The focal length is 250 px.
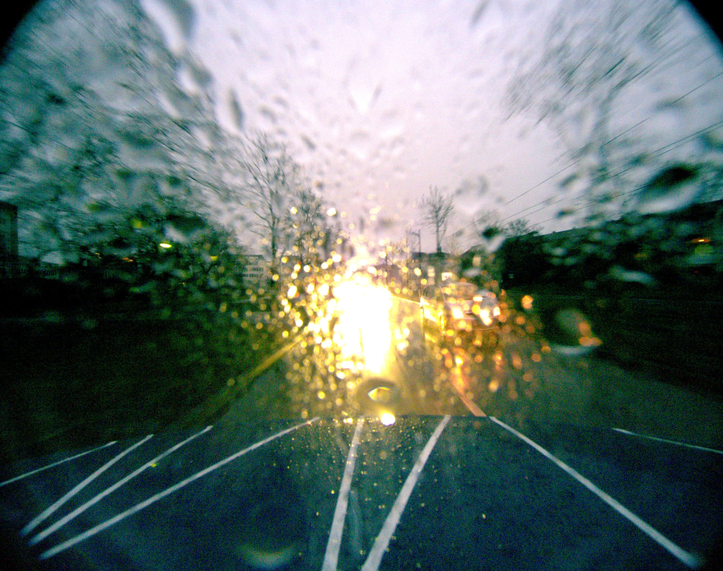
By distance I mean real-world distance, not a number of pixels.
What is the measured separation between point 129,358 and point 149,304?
19390 millimetres

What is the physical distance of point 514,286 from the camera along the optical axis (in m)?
44.1

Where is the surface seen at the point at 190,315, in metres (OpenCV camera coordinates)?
(-9.60, 1.53, 14.12)

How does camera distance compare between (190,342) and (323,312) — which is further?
(323,312)

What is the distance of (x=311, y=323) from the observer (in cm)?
1225

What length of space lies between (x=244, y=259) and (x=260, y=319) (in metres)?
36.3

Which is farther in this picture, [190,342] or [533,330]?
[533,330]

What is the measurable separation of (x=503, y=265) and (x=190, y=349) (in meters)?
50.6

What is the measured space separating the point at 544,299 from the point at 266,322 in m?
21.4

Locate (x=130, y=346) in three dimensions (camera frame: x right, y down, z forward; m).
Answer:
(-5.93, 1.49, 6.48)

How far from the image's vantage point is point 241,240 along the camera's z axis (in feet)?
130

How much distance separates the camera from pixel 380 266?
6007 cm

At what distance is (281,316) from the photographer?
1408 cm

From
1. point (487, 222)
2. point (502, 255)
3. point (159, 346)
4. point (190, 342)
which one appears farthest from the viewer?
point (502, 255)

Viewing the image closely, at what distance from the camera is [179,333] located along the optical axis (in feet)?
27.9

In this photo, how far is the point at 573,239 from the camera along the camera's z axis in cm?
5371

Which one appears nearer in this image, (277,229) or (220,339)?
(220,339)

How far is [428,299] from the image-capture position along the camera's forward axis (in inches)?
377

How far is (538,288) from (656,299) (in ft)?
56.6

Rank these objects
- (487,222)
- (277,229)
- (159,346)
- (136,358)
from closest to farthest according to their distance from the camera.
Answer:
(136,358), (159,346), (277,229), (487,222)

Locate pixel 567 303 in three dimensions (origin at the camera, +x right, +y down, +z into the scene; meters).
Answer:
(14.10, 1.03, 17.53)

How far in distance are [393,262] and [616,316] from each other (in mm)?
30047

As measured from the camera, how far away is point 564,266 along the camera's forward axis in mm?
34826
